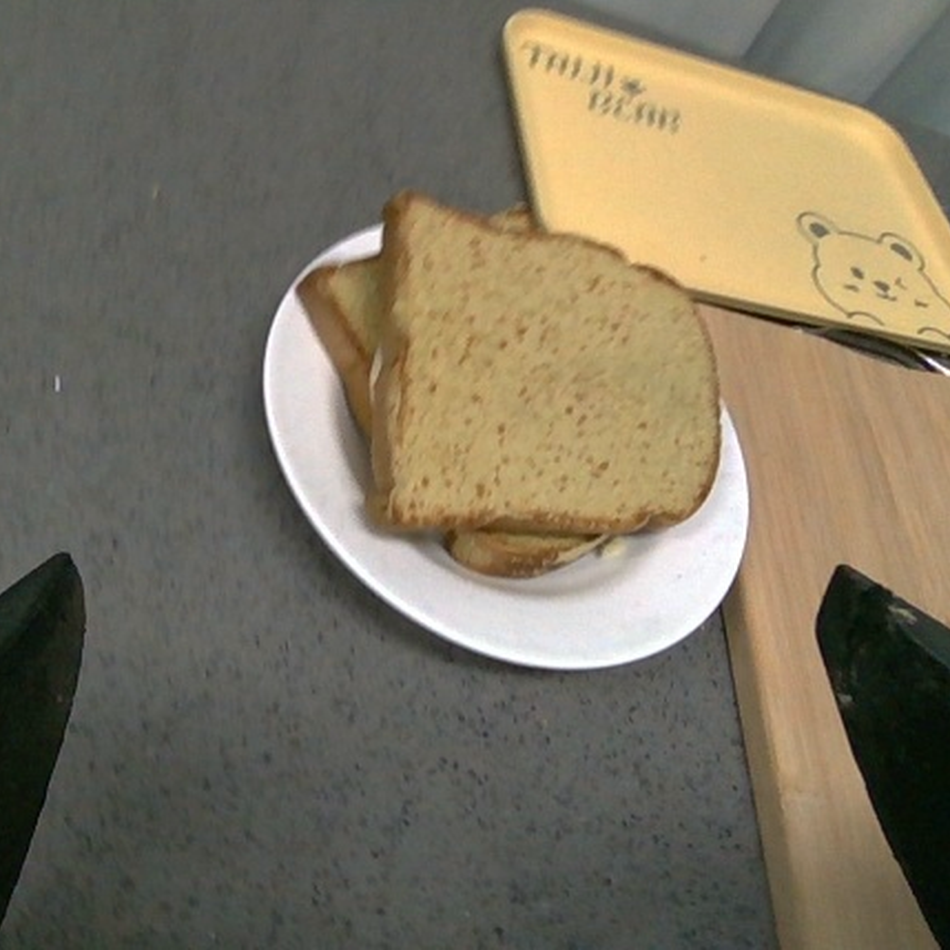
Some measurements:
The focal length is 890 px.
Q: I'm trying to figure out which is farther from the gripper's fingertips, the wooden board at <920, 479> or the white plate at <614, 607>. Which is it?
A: the wooden board
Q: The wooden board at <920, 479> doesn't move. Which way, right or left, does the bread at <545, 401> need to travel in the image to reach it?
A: right
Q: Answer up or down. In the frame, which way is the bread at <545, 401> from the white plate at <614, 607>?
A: up
